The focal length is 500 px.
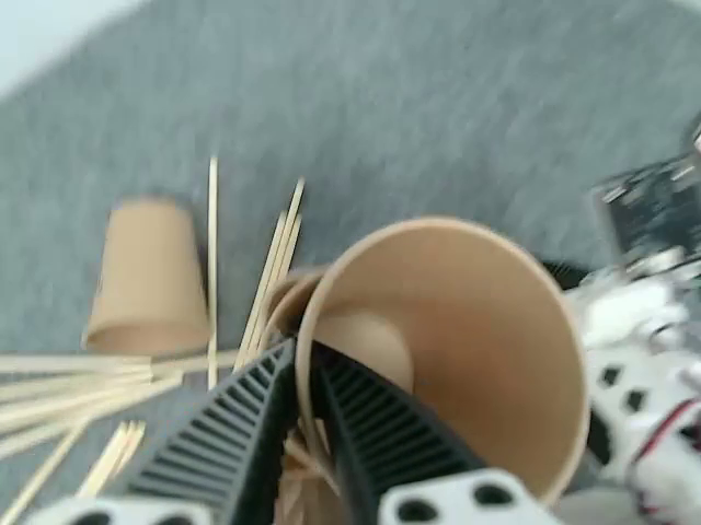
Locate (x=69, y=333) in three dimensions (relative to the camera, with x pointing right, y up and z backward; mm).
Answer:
(-161, -45, -299)

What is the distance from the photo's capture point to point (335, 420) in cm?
9.7

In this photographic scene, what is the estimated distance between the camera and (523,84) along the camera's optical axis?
36.0cm

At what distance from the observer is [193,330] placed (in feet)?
0.986

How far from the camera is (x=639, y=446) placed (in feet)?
0.517

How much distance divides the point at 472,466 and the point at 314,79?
0.307m

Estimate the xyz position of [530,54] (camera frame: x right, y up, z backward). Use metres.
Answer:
(0.139, 0.149, -0.366)

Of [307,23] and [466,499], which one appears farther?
[307,23]

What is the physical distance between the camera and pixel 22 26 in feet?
1.078

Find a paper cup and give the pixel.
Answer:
[471, 329]

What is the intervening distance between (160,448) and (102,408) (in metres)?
0.240

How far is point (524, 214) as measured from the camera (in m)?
0.341

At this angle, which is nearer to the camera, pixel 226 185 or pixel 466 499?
pixel 466 499

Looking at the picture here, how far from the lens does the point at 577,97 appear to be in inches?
14.30

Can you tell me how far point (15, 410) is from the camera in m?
0.288

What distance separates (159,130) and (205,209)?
0.061 meters

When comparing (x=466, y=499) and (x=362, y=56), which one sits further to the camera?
(x=362, y=56)

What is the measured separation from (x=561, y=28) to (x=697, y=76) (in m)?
0.112
